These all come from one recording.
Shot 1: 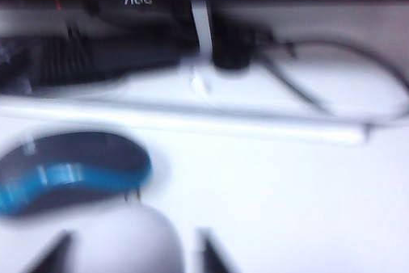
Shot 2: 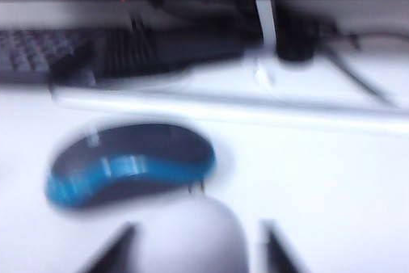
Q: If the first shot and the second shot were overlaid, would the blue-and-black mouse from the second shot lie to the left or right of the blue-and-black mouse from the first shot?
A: Right.
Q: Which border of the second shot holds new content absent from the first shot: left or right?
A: Left.
